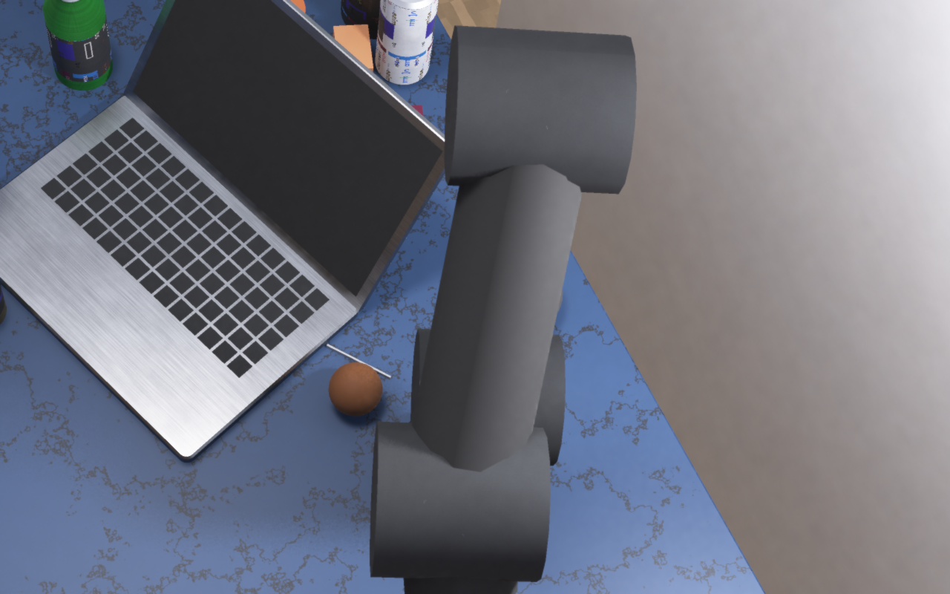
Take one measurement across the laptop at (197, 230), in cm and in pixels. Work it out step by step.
Physical size ≈ 35.9 cm
Edge pixels: (81, 363), (352, 55)
Size in pixels = √((352 - 81)² + (363 - 55)²) = 410 px
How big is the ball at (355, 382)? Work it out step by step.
Physical size ≈ 4.6 cm
Edge pixels: (355, 362), (355, 416)
Size in pixels = 416 - 362 = 54 px
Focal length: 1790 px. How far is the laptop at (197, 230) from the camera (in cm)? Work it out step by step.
Distance from the camera = focal length · physical size / size in pixels = 1790 · 35.9 / 410 = 156.7 cm
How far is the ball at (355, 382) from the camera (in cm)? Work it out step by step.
Distance from the camera = focal length · physical size / size in pixels = 1790 · 4.6 / 54 = 152.5 cm
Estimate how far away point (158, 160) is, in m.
1.66
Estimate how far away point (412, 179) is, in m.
1.54
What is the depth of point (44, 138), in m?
1.68
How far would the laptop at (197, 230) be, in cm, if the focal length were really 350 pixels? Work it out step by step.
Distance from the camera = focal length · physical size / size in pixels = 350 · 35.9 / 410 = 30.6 cm
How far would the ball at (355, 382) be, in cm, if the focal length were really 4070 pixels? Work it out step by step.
Distance from the camera = focal length · physical size / size in pixels = 4070 · 4.6 / 54 = 346.7 cm
